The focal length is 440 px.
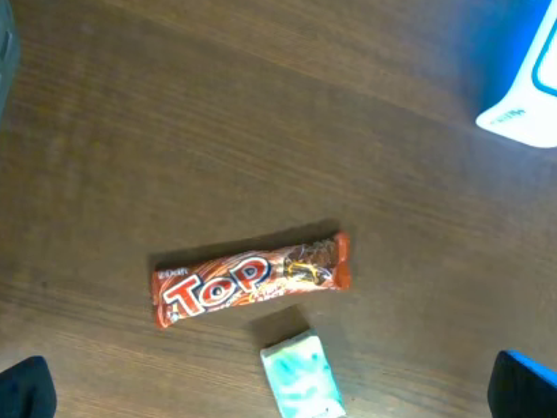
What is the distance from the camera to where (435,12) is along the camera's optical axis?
0.434m

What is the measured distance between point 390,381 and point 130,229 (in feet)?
0.916

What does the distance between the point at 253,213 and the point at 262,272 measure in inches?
2.17

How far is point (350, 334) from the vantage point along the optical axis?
0.411 metres

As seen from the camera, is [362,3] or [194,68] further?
[362,3]

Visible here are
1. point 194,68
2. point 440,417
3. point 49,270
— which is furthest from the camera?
point 440,417

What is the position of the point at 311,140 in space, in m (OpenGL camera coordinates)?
(0.030, 0.062, -0.411)

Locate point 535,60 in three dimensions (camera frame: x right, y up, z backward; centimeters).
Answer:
(21.4, 12.3, -37.0)

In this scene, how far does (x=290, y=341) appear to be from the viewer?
393 millimetres

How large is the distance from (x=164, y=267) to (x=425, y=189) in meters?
0.255

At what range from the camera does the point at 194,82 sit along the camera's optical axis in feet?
1.298

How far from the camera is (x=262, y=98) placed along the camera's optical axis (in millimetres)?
405

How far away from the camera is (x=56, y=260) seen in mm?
372

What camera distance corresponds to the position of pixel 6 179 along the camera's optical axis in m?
0.367

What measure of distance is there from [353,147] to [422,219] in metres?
0.097

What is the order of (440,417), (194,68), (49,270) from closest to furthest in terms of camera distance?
(49,270) < (194,68) < (440,417)

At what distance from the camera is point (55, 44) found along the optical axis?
378mm

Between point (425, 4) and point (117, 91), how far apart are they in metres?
0.302

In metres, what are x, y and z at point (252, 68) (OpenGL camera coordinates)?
(-0.024, 0.127, -0.404)

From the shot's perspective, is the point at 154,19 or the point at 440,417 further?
the point at 440,417

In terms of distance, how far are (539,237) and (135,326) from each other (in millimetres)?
401

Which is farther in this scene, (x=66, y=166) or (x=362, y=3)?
(x=362, y=3)

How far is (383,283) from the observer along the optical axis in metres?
0.418
